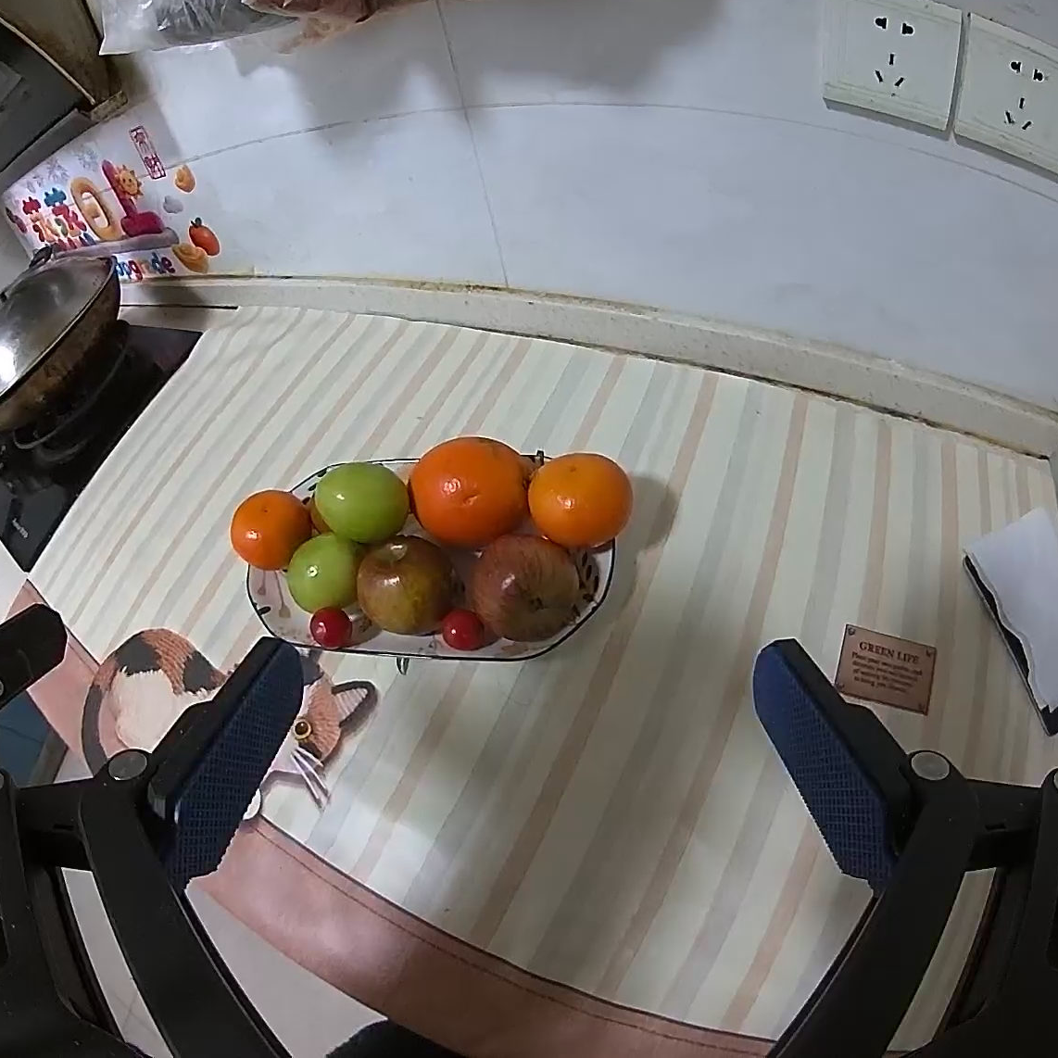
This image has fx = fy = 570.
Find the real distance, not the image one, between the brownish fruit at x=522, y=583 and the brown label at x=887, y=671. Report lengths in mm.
252 mm
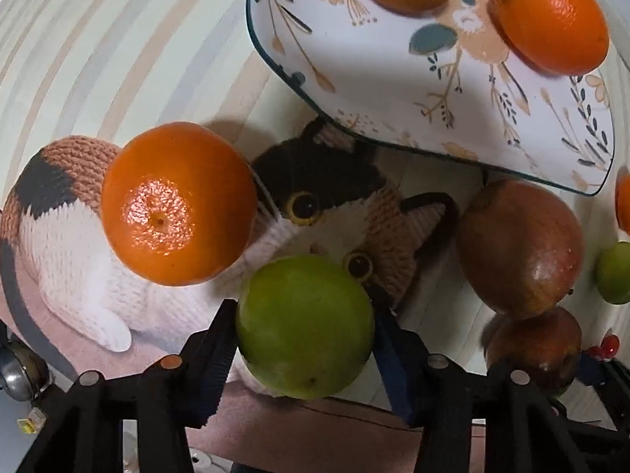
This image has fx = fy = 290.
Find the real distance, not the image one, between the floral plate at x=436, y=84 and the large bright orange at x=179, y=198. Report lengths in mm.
137 mm
